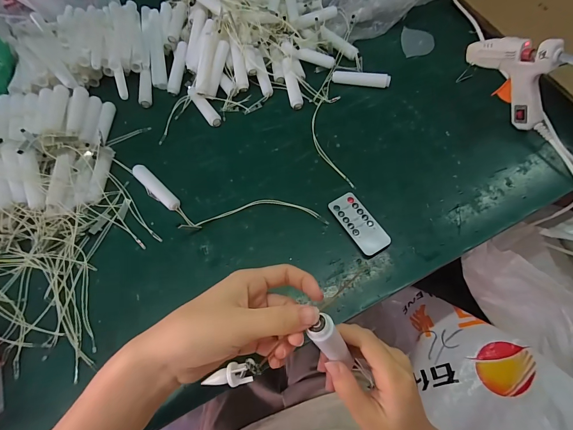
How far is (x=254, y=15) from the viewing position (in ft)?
1.572

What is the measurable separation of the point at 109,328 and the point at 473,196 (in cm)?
46.6

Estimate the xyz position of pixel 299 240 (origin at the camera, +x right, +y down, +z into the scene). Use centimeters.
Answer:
(1.6, 3.1, 37.5)

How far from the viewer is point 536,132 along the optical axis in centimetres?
42.3

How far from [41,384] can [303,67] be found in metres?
0.549

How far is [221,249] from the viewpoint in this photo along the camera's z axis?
0.375 metres

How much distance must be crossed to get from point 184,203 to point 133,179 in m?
0.091

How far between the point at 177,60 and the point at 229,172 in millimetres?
237

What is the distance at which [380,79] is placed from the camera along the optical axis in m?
0.477

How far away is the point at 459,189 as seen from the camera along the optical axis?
396 millimetres

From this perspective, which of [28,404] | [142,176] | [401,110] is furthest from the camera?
[401,110]

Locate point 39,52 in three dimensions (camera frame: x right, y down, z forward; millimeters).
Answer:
(-392, -258, 480)

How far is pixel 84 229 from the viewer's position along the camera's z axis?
0.391 metres

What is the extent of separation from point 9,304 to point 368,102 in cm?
54.4

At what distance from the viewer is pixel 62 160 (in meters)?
0.408

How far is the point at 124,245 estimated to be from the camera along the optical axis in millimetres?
385

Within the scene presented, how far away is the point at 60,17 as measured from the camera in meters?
0.556

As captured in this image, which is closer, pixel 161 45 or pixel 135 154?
pixel 135 154

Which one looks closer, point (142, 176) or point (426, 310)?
point (142, 176)

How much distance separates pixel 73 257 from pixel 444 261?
0.451m

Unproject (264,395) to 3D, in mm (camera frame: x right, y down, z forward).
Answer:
(-41, 341, 570)

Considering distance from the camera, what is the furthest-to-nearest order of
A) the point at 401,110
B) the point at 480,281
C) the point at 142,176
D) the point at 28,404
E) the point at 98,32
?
the point at 480,281 > the point at 98,32 > the point at 401,110 > the point at 142,176 > the point at 28,404

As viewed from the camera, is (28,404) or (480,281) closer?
(28,404)
